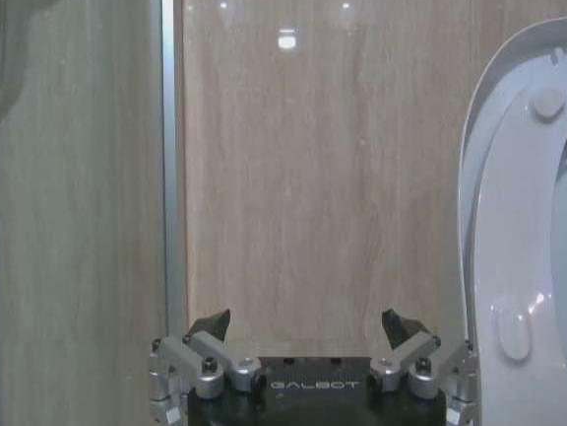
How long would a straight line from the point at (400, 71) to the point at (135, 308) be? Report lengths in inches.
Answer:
24.1 in
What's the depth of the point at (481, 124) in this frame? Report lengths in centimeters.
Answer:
37.5 cm
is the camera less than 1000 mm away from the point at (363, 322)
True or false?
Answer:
true
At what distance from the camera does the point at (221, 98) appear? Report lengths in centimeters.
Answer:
64.9 cm
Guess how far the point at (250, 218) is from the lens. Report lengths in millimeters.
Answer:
629 mm
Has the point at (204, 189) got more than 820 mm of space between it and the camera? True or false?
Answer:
false
